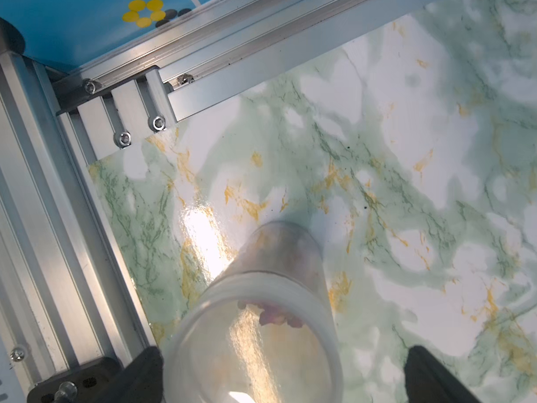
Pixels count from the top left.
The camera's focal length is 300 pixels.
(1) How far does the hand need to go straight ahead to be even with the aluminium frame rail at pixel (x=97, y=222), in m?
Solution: Roughly 0.128 m.
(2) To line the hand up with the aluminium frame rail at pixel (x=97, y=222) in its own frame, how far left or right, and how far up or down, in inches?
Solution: You'd move 5.3 in to the left and 1.1 in down.
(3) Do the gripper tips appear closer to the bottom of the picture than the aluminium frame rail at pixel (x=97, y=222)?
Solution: Yes.
